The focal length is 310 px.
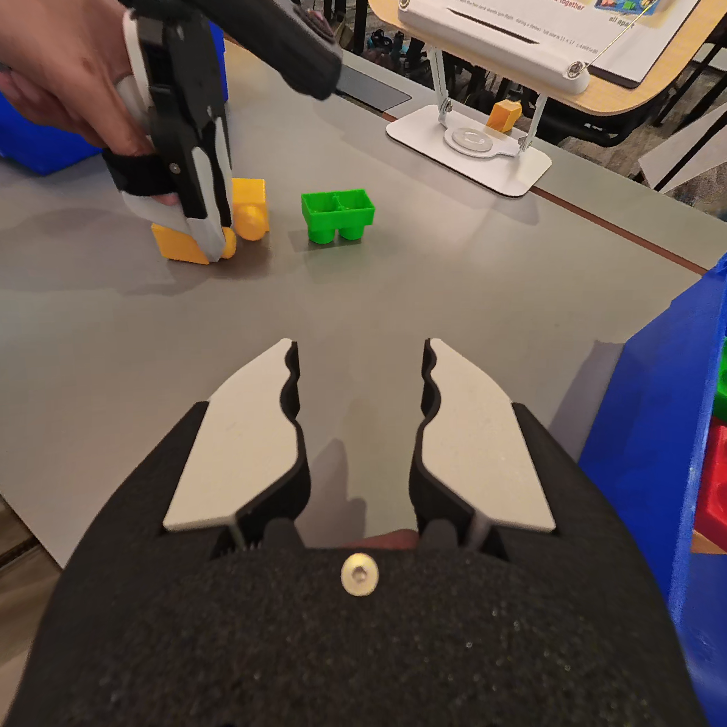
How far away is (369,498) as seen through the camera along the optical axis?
19.6cm

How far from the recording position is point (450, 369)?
0.343 ft

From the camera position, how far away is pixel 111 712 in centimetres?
3.7

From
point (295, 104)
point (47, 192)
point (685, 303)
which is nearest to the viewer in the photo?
point (685, 303)

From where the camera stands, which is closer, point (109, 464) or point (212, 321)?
point (109, 464)

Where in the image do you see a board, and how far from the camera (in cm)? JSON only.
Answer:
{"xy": [523, 49], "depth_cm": 29.0}

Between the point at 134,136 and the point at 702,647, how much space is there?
44.7cm

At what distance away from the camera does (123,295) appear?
9.78 inches

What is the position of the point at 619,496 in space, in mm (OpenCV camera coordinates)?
(130, 67, 155)

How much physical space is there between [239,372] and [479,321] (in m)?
0.243

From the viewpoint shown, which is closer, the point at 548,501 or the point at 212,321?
the point at 548,501

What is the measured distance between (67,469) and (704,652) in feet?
1.271

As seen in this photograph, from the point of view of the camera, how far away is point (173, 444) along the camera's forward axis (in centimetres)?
7.7

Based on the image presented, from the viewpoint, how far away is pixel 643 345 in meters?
0.251

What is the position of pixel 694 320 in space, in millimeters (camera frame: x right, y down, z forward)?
(215, -28, 198)

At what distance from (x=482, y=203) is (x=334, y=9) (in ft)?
9.973

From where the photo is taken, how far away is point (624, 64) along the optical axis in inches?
10.98

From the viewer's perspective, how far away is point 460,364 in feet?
0.349
